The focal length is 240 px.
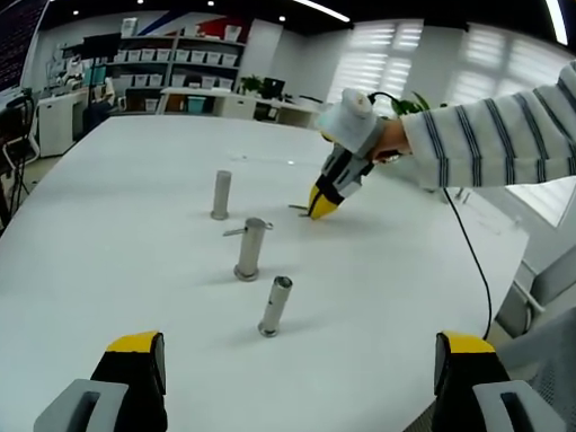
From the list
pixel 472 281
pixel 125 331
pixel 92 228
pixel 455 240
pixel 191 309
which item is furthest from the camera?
pixel 455 240

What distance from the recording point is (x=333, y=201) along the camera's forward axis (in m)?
0.36

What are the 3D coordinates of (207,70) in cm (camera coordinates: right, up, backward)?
(-169.4, 308.3, -415.7)

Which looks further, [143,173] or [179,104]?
[179,104]

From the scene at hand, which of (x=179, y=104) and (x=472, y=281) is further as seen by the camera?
(x=179, y=104)

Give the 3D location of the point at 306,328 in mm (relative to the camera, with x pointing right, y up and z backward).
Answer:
(16, -105, -205)

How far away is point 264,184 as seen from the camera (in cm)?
46.3

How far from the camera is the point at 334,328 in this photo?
211 mm

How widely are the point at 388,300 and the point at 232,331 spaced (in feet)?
0.62

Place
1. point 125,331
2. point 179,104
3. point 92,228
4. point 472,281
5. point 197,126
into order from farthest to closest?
point 179,104 > point 197,126 > point 472,281 > point 92,228 > point 125,331

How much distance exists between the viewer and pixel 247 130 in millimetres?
872

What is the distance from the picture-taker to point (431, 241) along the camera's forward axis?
0.44 metres

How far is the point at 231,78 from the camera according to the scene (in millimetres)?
4430

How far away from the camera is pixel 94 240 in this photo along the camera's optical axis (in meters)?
0.22

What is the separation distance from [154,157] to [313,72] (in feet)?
16.32

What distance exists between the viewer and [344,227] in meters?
0.39

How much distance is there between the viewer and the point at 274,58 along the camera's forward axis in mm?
4649

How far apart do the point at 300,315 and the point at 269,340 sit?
1.72 inches

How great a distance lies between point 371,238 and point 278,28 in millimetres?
5844

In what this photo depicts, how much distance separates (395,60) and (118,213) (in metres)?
3.69

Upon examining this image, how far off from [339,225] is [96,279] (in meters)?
0.36

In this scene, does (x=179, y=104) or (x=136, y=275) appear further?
(x=179, y=104)

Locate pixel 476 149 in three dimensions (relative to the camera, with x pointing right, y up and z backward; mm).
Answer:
(235, 89, -223)
